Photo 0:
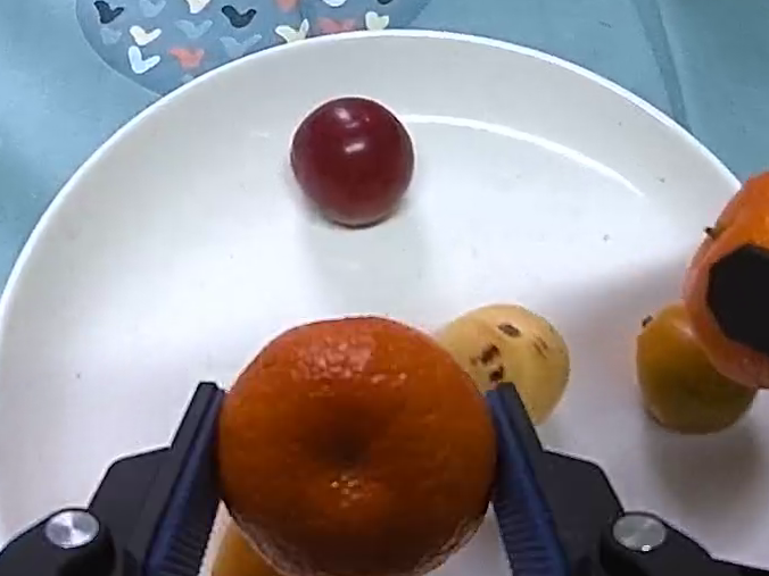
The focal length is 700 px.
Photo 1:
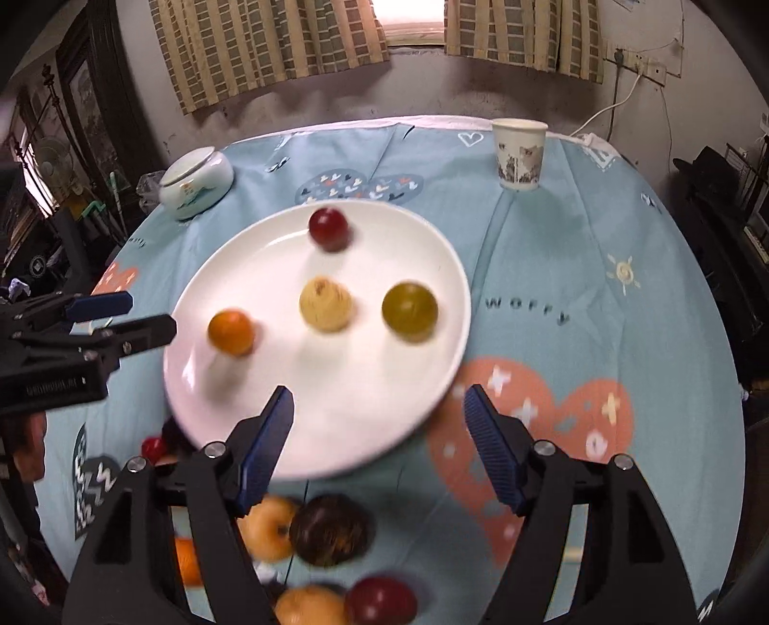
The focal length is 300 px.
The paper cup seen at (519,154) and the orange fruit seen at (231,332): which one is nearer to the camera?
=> The orange fruit is closest.
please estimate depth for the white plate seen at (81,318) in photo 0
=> That's 0.196 m.
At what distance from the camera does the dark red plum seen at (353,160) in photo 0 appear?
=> About 0.209 m.
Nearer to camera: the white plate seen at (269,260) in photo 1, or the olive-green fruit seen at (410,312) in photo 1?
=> The olive-green fruit is closer.
